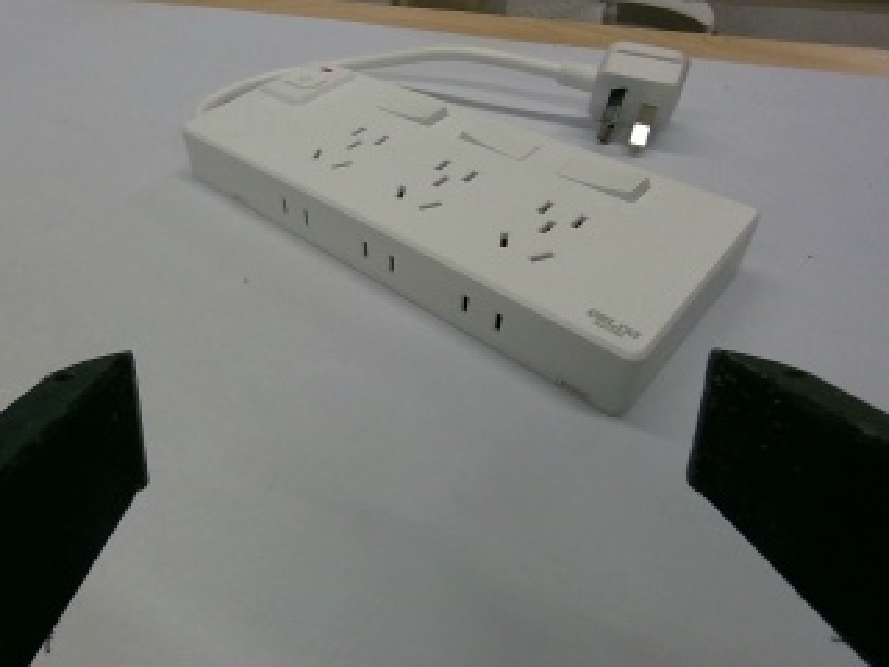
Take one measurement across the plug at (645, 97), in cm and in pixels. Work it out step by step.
Real span ≈ 3.4 cm
Edges: (597, 81), (673, 107)
Span in the image = √((673 − 597)² + (107 − 81)²) = 80 px
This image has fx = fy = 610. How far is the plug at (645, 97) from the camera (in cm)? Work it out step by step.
Distance = focal length × real span / span in the image = 610 × 3.4 / 80 = 25.9 cm
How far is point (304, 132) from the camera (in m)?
0.251
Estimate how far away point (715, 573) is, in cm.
14.0
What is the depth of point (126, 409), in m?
0.087
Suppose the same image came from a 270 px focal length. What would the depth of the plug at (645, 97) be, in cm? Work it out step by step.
Distance = focal length × real span / span in the image = 270 × 3.4 / 80 = 11.5 cm
